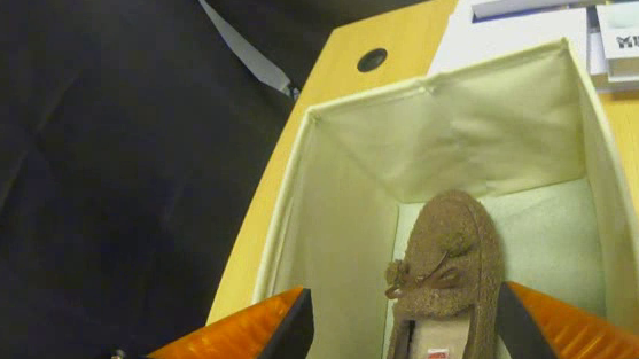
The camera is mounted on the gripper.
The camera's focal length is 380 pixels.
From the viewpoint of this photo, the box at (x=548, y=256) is 0.26 meters away.
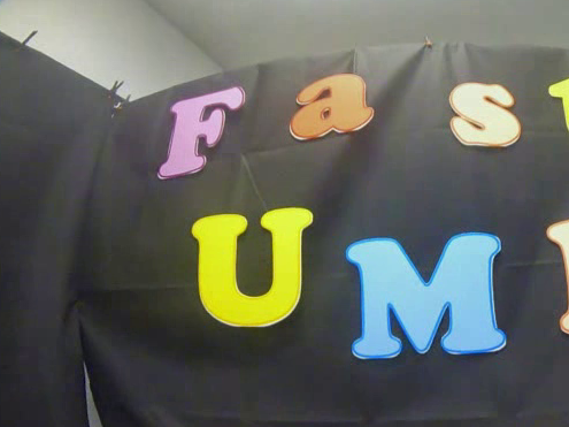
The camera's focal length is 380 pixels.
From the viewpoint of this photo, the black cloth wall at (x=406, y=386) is 0.74 meters away.
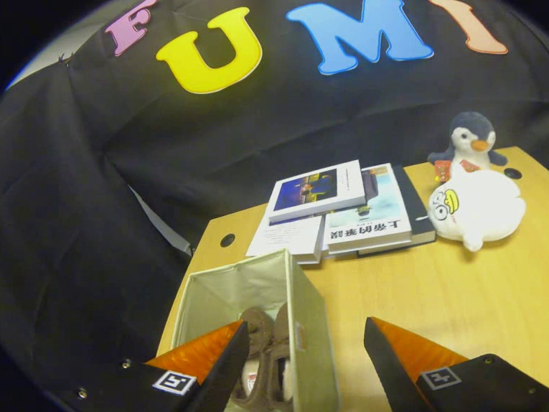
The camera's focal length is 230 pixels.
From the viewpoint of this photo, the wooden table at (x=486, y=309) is 0.22 meters away.
